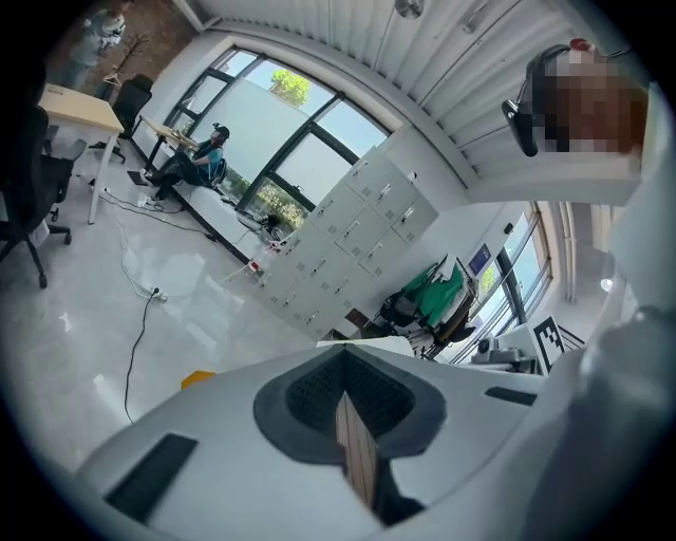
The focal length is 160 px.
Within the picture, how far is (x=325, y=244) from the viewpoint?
1.413 meters

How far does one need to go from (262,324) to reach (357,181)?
154.2 centimetres

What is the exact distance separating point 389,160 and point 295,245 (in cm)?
115.6

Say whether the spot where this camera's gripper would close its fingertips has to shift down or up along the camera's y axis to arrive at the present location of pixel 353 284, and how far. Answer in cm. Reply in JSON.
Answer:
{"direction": "down", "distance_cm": 10.6}

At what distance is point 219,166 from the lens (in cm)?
157.1

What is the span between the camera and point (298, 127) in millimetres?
1713

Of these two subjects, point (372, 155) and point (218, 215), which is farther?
point (218, 215)

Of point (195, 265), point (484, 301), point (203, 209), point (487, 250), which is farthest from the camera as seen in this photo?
point (484, 301)

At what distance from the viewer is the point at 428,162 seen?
1655mm

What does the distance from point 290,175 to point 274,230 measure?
0.770 meters

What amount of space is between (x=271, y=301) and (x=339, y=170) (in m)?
1.797

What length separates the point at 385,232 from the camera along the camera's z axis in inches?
55.79

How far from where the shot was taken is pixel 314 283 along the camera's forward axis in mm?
1502

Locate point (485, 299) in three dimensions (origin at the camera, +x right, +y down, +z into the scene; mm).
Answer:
(2944, 637, 2559)

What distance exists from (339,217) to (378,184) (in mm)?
459

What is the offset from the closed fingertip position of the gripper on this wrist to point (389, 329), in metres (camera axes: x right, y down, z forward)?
(0.673, 0.803, 1.997)

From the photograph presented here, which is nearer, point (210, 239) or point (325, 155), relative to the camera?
point (210, 239)

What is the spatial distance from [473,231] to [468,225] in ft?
0.491

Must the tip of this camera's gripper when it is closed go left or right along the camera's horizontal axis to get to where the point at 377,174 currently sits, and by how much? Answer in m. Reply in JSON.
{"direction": "right", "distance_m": 0.318}

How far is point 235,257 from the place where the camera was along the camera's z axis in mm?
1779

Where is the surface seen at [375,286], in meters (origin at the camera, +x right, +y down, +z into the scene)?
(0.449, 0.240, 2.022)

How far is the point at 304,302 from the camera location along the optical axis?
154.9cm

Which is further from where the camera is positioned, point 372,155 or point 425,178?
point 425,178

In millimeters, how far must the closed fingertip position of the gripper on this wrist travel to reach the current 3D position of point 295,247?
1379

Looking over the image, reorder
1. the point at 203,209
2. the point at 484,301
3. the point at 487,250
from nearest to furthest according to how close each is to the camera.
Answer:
the point at 203,209
the point at 487,250
the point at 484,301

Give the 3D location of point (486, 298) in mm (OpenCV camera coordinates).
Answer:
(2971, 616, 2555)

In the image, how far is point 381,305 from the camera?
1.929 m
